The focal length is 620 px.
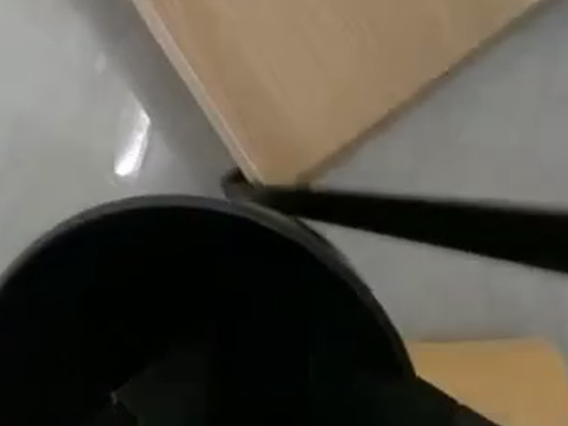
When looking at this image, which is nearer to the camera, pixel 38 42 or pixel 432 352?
pixel 38 42

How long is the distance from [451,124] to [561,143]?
2.74 inches

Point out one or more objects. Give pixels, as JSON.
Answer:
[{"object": "small black cup", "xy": [166, 333]}]

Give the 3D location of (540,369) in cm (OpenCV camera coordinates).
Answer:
(12.5, 7.7, 31.4)

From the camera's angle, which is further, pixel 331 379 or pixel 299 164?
pixel 299 164

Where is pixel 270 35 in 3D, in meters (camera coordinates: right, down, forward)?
(-0.006, -0.062, 0.220)

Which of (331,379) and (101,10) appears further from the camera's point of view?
(101,10)

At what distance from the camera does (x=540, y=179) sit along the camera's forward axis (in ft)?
1.05

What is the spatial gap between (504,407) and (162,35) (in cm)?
23.1

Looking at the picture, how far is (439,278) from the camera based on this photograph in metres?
0.30

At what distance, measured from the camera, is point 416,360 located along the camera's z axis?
28.3 centimetres

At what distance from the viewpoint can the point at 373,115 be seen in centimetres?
23.8

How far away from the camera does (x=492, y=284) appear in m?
0.32

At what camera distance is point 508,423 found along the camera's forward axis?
301 mm

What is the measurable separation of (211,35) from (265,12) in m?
0.02

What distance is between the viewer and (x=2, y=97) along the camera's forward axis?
0.22 metres

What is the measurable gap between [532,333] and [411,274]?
8.3 cm

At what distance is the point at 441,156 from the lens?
292mm
